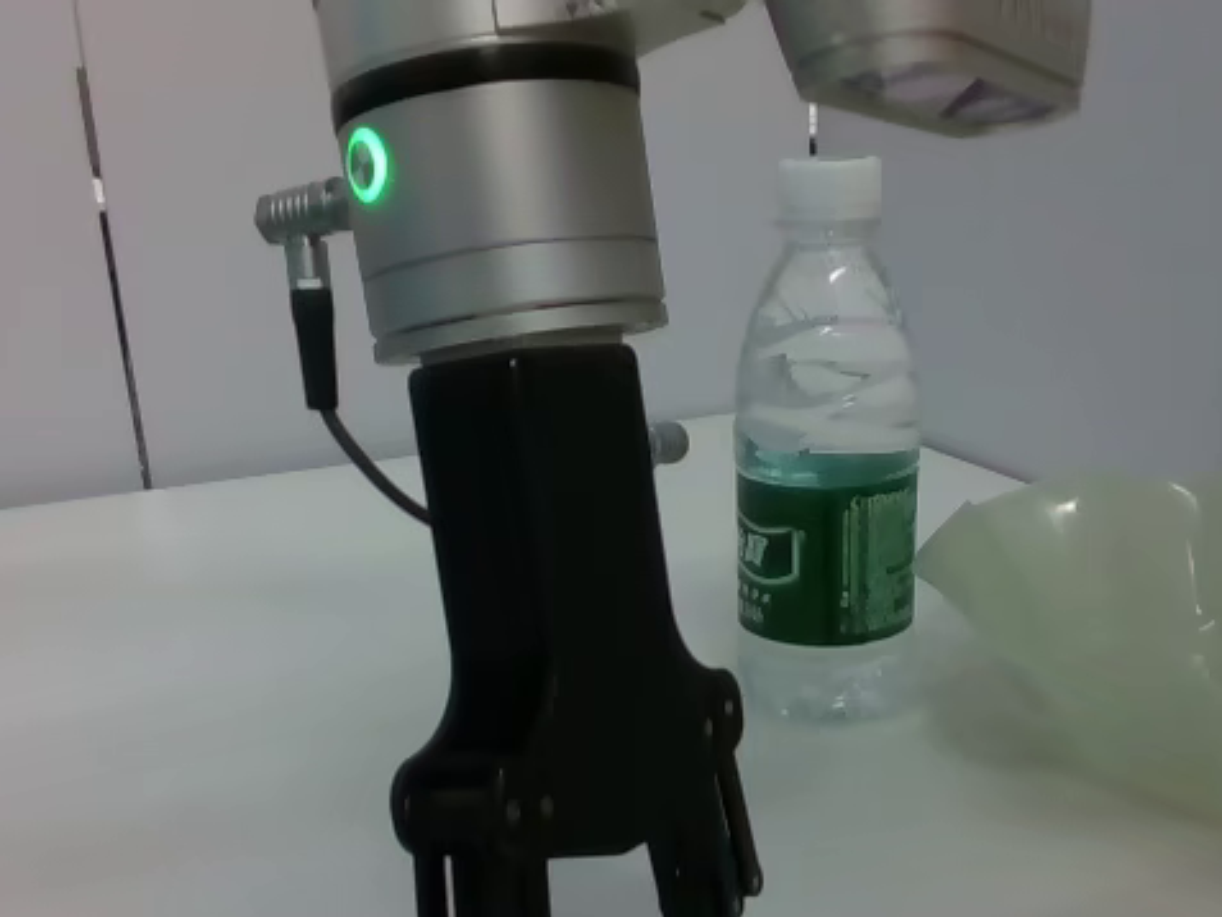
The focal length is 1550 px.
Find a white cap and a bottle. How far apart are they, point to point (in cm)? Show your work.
White cap: pixel (821, 190), depth ≈ 45.7 cm
Bottle: pixel (826, 434), depth ≈ 47.5 cm
Offset across the image ≈ 6.9 cm
Depth offset = 47.5 − 45.7 = 1.8 cm
Total distance = √(offset across the image² + depth offset²) = √(6.9² + 1.8²) = 7.1 cm
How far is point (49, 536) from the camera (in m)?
0.748
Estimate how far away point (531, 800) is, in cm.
27.5
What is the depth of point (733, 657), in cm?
57.6
